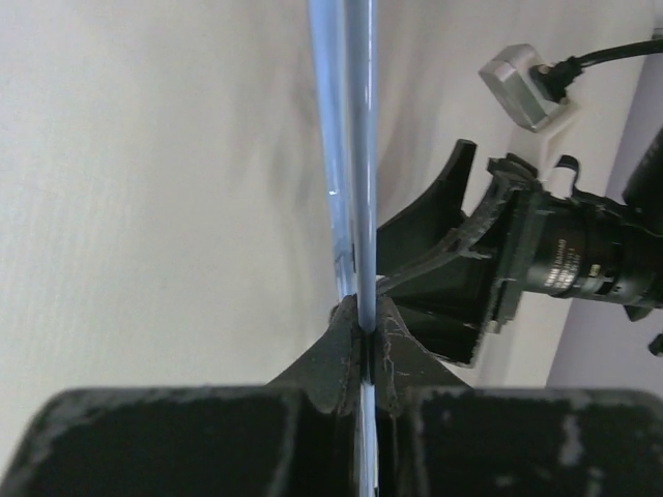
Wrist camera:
Query: What distance is the point at x=426, y=378 from the camera at?
Result: 3.1 in, roughly.
Query: What's the range from the camera to the point at x=174, y=180?
Result: The point at x=174, y=180 sits about 8.9 in away.
Query: What's the distance from my viewpoint to the point at x=172, y=78?
Result: 8.4 in from the camera.
Query: Give me the range from the camera to the point at x=148, y=376.
Result: 9.5 in or so.
Query: What distance separates the point at x=582, y=103 from the camera?
Result: Around 21.8 in.
Query: Estimate depth: the point at x=529, y=234.
Result: 8.1 in, roughly.
Query: How far is the point at x=174, y=180 from the point at x=426, y=378?
Result: Best guess: 7.2 in.
